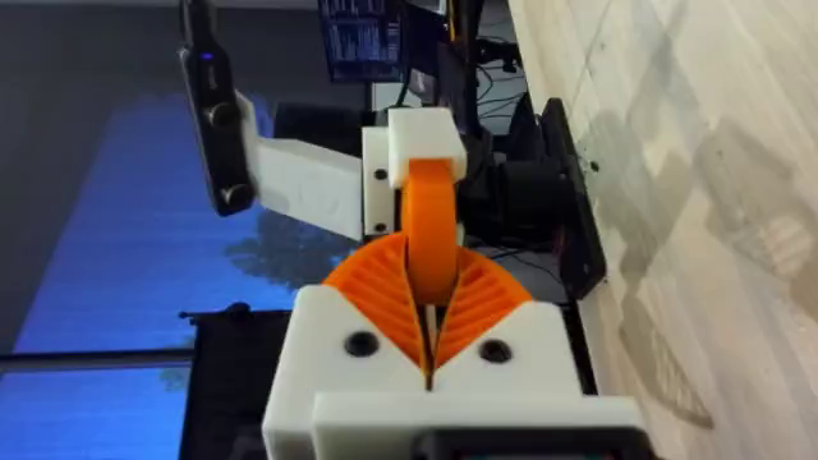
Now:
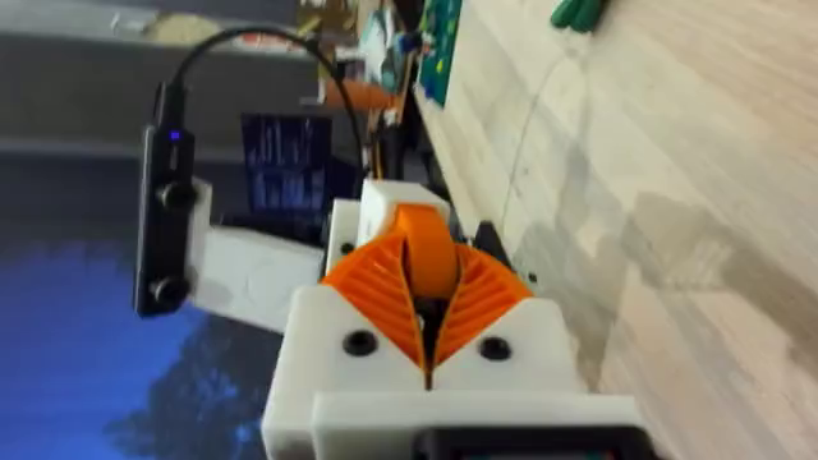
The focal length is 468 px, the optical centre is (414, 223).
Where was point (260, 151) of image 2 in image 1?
[333, 1]
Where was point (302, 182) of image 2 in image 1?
[377, 34]
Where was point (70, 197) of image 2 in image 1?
[163, 51]
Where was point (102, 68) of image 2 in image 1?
out of view
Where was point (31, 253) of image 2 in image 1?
[139, 107]
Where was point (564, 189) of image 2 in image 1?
[640, 76]
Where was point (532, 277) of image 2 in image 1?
[594, 167]
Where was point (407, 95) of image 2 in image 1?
out of view
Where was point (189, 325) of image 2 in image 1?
hidden
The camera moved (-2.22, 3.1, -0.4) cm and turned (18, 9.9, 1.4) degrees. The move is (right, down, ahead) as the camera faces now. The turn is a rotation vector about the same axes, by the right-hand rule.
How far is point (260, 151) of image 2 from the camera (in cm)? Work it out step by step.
Match in image 1: (333, 1)
Lens distortion: small
Without the rotation = (333, 1) rotated by (-18, -9.9, -1.4) degrees = (254, 160)
Disparity in y = 160 - 151 = 9 px, too small to triangulate
Depth by eye ≈ 209.1 cm
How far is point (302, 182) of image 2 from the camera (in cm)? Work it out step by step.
Match in image 1: (377, 34)
Lens distortion: small
Without the rotation = (377, 34) rotated by (-18, -9.9, -1.4) degrees = (296, 190)
Disparity in y = 190 - 182 = 8 px, too small to triangulate
Depth by eye ≈ 230.8 cm
